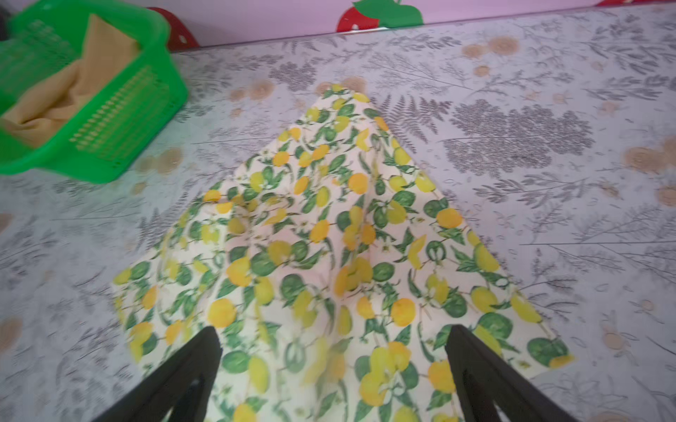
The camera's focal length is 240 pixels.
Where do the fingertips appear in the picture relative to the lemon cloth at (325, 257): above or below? Below
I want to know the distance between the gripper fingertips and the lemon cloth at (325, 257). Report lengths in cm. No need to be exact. 12 centimeters
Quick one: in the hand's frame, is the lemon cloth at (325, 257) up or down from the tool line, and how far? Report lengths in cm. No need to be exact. Down: 5 centimeters
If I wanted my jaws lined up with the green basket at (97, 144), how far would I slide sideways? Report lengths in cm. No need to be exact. Left: 31 centimeters
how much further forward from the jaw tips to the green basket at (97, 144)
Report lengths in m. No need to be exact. 0.25 meters
